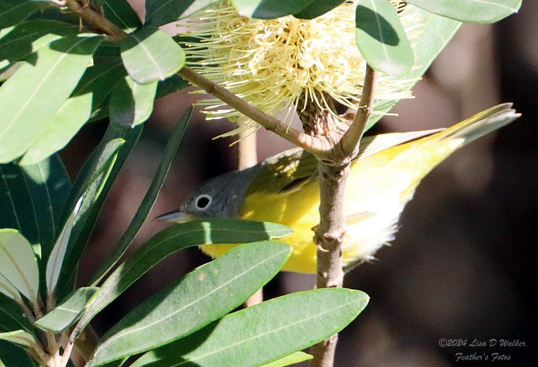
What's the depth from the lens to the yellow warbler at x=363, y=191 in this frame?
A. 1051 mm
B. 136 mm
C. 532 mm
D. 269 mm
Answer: D
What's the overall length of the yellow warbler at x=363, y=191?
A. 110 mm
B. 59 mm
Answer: A
